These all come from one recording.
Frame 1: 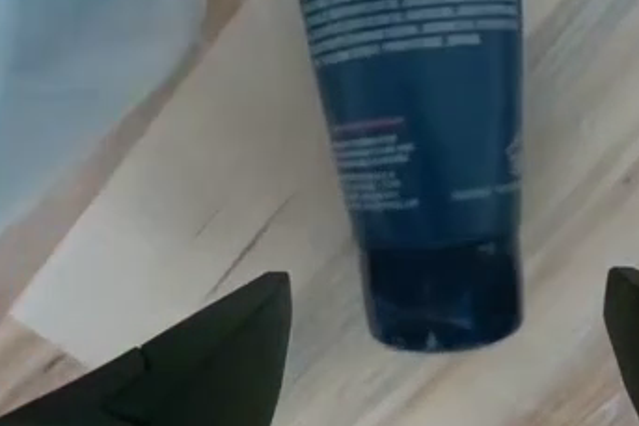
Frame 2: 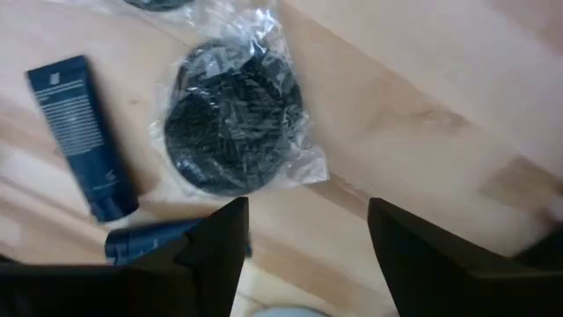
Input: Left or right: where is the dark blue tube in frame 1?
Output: Right.
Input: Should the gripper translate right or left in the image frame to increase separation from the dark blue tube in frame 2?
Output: Right.
